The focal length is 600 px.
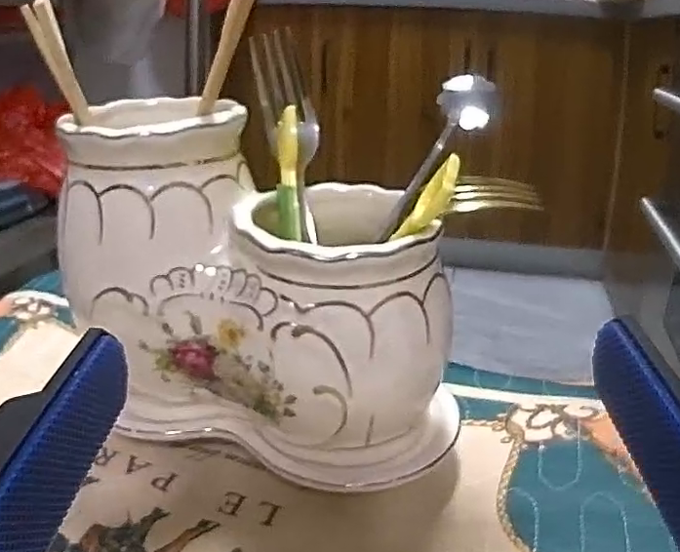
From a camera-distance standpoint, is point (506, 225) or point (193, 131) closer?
point (193, 131)

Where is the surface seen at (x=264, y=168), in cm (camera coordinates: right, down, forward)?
(-23.7, -33.5, 186.0)

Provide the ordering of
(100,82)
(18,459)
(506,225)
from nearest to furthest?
(18,459) < (100,82) < (506,225)

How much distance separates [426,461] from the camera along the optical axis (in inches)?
9.35

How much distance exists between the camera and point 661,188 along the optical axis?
3.428 ft

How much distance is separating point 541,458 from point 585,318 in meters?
1.292

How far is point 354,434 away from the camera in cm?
22.4

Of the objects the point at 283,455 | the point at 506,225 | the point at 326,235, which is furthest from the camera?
the point at 506,225

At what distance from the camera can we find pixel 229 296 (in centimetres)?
22.2

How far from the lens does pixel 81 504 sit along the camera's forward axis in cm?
23.0

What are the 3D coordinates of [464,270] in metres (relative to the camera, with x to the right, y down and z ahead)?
(0.364, -0.011, 1.739)

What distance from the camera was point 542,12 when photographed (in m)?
1.386

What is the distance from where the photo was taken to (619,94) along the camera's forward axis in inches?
56.17

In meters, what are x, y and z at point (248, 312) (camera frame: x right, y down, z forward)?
(-0.033, 0.014, 0.217)

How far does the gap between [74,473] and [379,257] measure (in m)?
0.130

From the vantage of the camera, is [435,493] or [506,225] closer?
[435,493]

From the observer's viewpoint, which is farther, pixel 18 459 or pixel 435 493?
pixel 435 493

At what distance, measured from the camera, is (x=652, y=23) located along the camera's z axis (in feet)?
3.654

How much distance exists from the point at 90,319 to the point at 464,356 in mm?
1158

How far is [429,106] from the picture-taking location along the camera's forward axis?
158.5 cm

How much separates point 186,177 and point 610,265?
59.97 inches

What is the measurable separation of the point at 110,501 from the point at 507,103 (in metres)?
1.507

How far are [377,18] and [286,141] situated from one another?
4.708 ft
